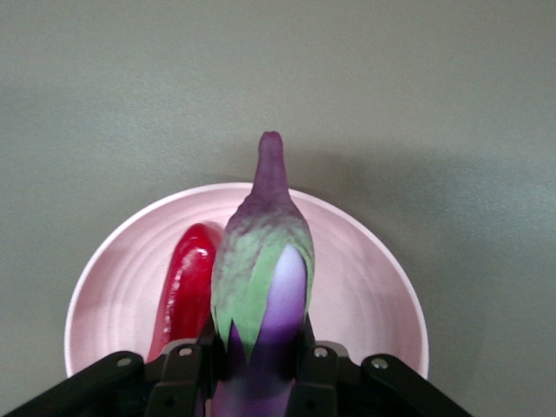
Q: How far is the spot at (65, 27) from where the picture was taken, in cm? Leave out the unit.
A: 18.8
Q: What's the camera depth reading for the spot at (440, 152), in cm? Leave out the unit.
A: 19.0
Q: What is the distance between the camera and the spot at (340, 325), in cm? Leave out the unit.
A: 19.5
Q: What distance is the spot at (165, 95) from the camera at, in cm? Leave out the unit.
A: 19.1
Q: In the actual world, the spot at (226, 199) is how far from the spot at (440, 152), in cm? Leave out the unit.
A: 12.3
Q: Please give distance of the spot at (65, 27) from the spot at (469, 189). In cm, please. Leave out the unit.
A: 24.7
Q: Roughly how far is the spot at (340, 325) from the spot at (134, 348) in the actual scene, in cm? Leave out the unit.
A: 12.2
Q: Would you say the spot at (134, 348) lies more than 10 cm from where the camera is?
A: yes
